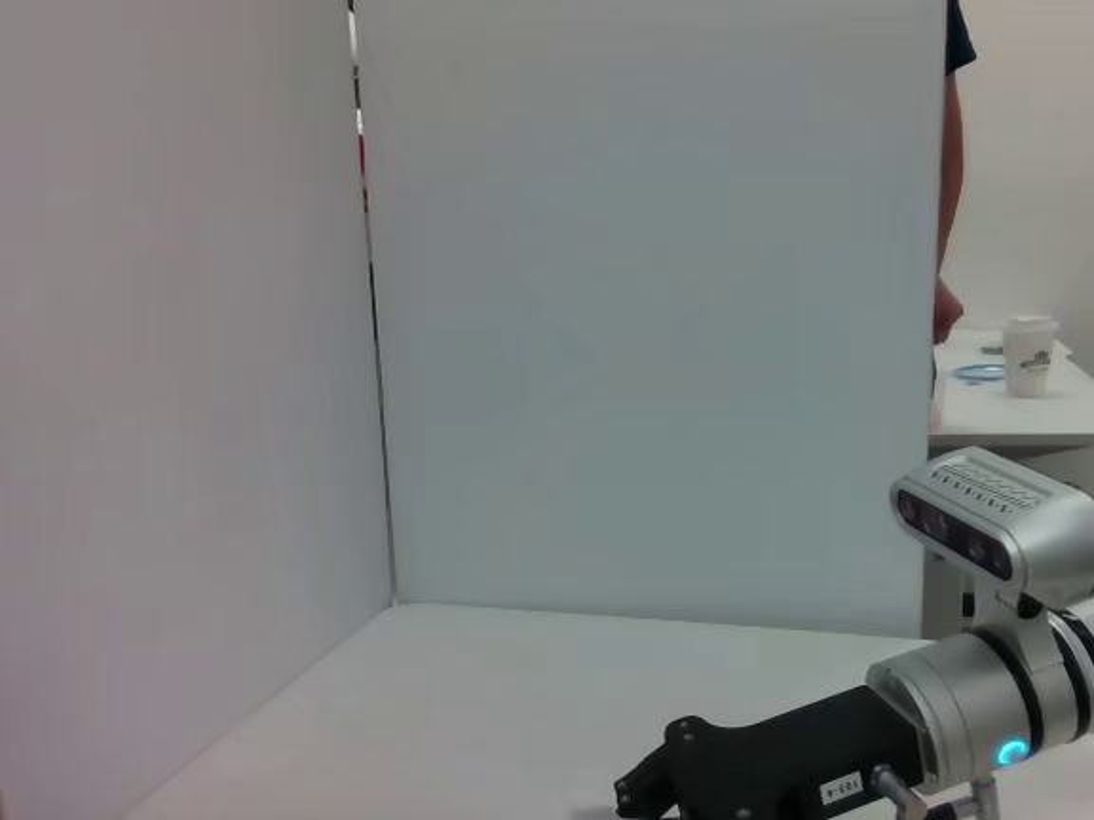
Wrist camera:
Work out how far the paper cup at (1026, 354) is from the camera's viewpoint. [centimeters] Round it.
~181 cm
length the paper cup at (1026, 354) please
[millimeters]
~127 mm
